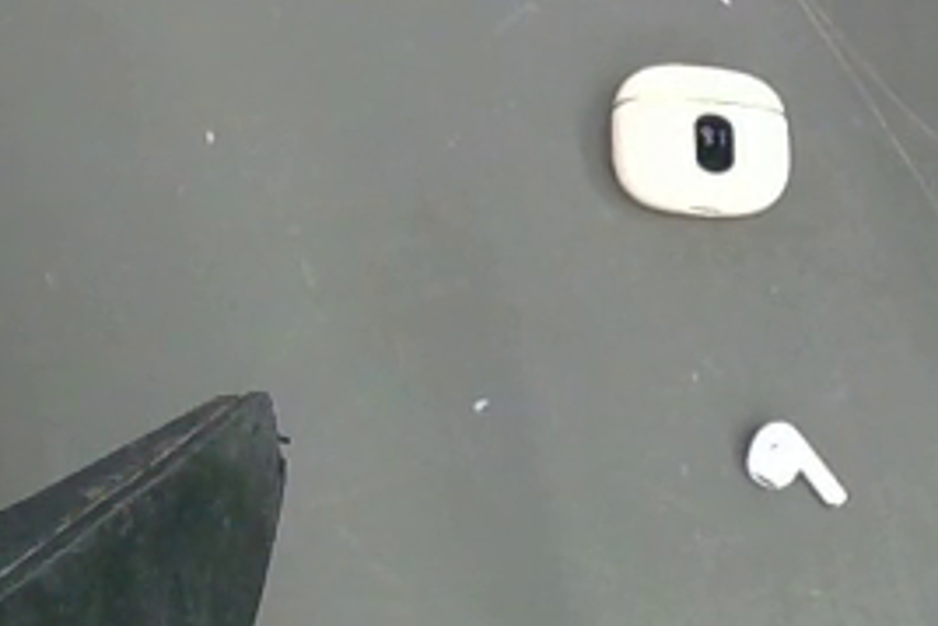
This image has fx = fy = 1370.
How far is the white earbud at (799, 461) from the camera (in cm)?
40.8
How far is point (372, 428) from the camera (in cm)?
36.6
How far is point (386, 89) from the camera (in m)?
0.40
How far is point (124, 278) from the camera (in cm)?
36.2
